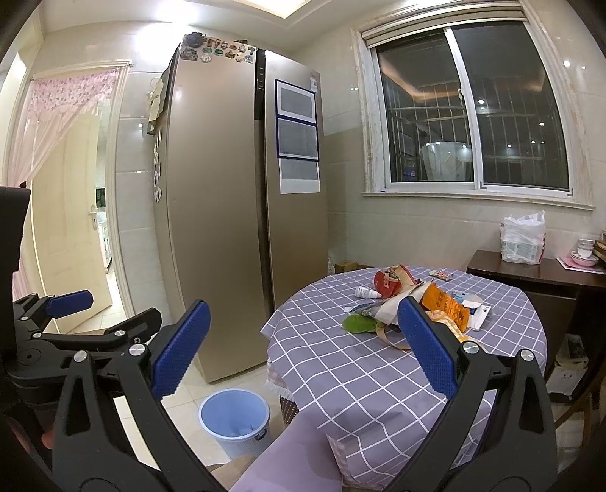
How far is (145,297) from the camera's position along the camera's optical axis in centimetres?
134.8

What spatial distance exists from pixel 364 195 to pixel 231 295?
1.109 metres

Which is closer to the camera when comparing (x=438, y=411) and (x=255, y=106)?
(x=438, y=411)

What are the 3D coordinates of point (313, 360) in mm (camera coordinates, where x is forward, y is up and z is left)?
(293, -179, -14)

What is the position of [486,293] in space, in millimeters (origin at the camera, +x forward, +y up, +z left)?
(419, -143, -435)

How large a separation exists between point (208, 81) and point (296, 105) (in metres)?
0.520

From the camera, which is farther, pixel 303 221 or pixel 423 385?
pixel 303 221

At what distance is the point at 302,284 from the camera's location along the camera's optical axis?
1311 millimetres

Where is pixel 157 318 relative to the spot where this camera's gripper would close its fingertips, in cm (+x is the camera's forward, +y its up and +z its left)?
(0.2, -2.2, 10.2)

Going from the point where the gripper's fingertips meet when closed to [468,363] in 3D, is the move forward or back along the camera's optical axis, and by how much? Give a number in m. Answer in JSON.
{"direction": "back", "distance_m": 0.073}

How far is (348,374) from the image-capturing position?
0.260 meters

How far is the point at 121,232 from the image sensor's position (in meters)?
1.222

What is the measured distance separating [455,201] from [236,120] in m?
1.245

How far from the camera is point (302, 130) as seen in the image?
1.210 meters

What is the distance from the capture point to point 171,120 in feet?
2.495

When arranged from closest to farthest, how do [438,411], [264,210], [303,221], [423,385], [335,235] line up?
[438,411] → [423,385] → [264,210] → [303,221] → [335,235]

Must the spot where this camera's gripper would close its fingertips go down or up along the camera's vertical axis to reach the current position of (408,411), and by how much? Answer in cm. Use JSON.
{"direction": "down", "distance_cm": 15.6}

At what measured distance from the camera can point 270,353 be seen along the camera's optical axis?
33.0 cm

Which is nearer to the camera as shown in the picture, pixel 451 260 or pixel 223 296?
pixel 223 296

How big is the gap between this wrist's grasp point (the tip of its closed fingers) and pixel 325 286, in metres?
0.454

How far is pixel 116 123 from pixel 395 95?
2025 millimetres

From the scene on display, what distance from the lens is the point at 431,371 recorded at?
0.071 meters

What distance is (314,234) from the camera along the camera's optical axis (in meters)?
1.340

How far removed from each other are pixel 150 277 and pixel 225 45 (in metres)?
1.528

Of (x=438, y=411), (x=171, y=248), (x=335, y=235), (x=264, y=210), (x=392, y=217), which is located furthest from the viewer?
(x=335, y=235)

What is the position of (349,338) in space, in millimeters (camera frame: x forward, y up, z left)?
(342, -168, -73)

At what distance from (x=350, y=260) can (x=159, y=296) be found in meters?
1.477
